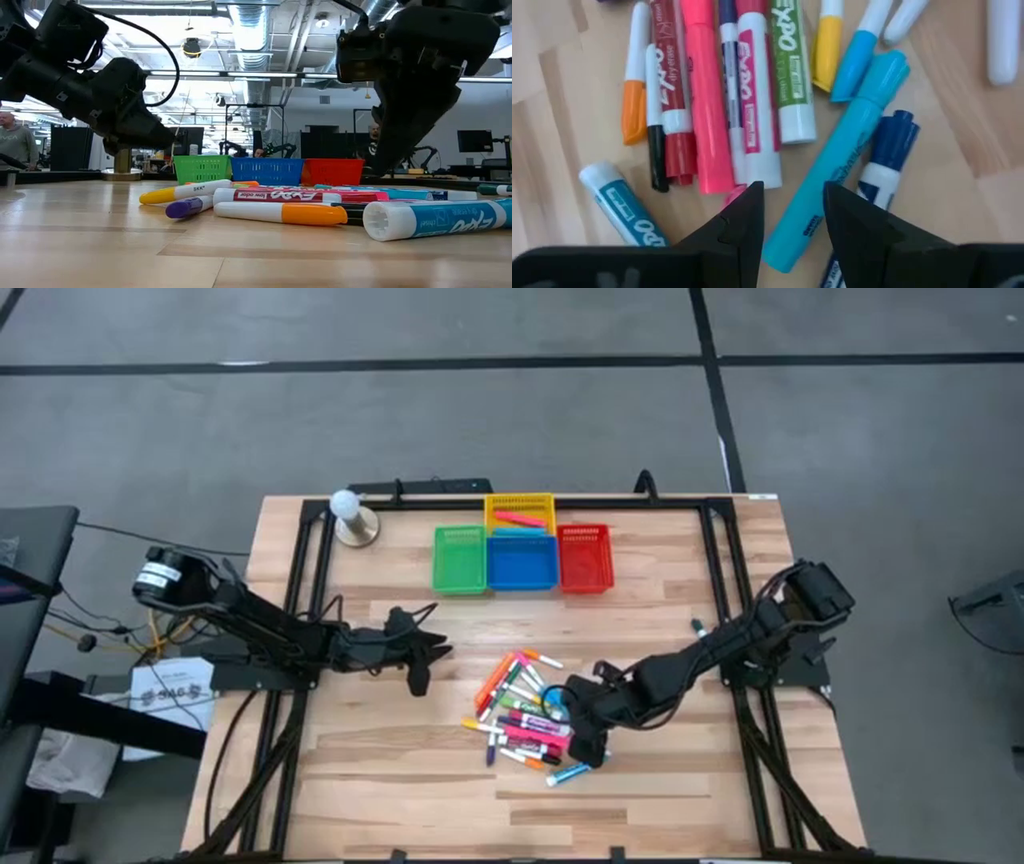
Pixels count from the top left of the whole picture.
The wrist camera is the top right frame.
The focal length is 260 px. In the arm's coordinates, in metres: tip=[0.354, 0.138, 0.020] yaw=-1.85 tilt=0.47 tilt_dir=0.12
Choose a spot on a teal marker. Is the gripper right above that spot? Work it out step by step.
Teal marker: at (837, 160)
Going straight down, the gripper lands at: (798, 186)
Offset right in the picture ≈ 0.018 m
Offset up in the picture ≈ 0.013 m
Picture right, in the arm's axes = (cos(yaw), sin(yaw)) = (cos(-1.85), sin(-1.85)) = (-0.276, -0.961)
Picture up, in the arm's axes = (-sin(yaw), cos(yaw)) = (0.961, -0.276)
Move = offset right × picture right + offset up × picture up = 0.018 × (-0.276, -0.961) + 0.013 × (0.961, -0.276) = (0.008, -0.021) m
New position = tip + move = (0.354, 0.138) + (0.008, -0.021) = (0.362, 0.117) m
Length of the move = √(0.008² + (-0.021)²) = 0.022 m
Lined up (within 0.02 m)? 0.022 ≥ 0.02, so no
